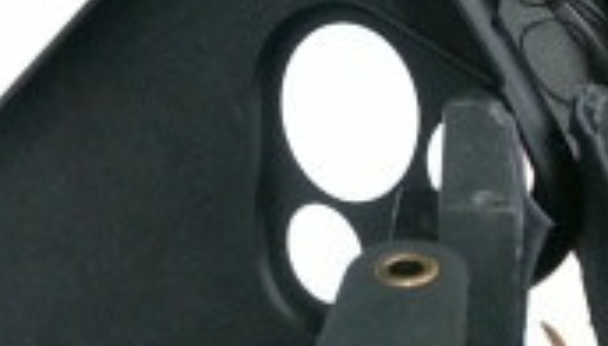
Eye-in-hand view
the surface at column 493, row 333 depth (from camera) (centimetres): 8
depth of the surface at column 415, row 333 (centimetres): 6
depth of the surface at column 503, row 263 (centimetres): 8
